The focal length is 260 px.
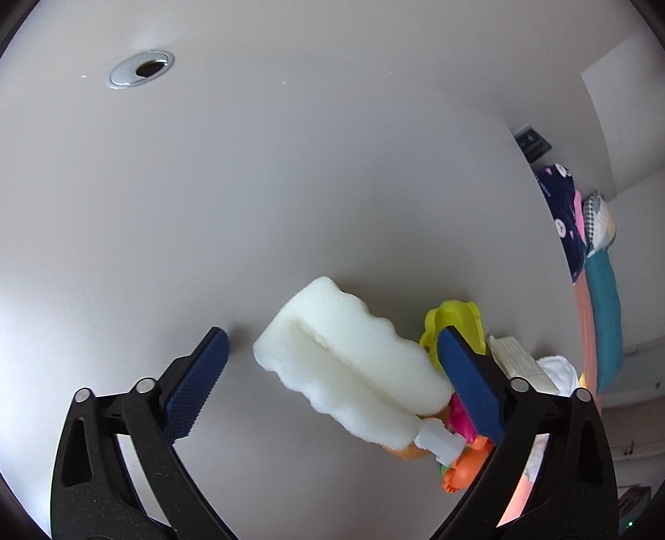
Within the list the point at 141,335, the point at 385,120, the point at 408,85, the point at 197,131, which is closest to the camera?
the point at 141,335

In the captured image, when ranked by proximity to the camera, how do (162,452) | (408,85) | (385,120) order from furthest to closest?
(408,85), (385,120), (162,452)

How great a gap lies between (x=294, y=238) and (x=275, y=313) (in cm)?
4.4

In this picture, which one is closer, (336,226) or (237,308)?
(237,308)

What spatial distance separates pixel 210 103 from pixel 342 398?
0.204 m

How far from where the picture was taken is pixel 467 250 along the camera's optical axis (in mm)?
206

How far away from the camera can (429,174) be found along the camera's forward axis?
21.3 centimetres

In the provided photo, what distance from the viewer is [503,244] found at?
0.236 meters

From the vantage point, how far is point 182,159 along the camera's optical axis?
0.433ft

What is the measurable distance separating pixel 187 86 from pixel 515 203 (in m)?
0.388

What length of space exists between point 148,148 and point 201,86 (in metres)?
0.072

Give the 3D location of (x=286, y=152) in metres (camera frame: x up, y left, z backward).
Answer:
(0.078, 0.031, -0.161)

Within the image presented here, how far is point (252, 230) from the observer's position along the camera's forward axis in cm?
14.0

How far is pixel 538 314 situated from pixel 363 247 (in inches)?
9.78

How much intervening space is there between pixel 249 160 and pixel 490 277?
0.222m

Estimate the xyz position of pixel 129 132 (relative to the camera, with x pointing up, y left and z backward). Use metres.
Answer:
(0.093, 0.140, -0.119)

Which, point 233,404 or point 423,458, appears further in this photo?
point 423,458

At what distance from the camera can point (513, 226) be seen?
0.844 ft

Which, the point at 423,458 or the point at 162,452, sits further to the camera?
the point at 423,458

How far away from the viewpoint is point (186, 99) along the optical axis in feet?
0.463

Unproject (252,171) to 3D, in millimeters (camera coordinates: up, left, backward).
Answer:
(60, 49, -148)

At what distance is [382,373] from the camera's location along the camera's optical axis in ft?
0.333

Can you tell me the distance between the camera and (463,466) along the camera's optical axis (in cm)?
11.6
